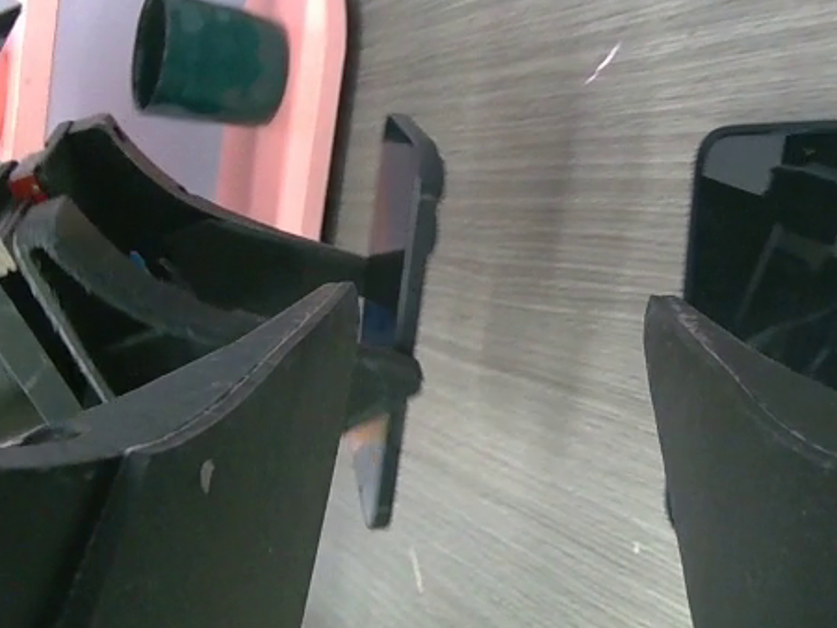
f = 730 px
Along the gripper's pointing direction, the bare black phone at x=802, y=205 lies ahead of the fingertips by 2.8 in.
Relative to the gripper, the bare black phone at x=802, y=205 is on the right.
